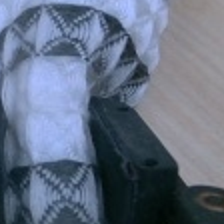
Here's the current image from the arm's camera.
Out of the spot at pixel (7, 166) and the spot at pixel (185, 3), closest to the camera is the spot at pixel (7, 166).
The spot at pixel (54, 143) sits 7.7 cm from the camera.
From the look of it, the spot at pixel (3, 94) is 8.7 cm from the camera.
The distance between the lens and the spot at pixel (115, 131) is 8.1 cm.
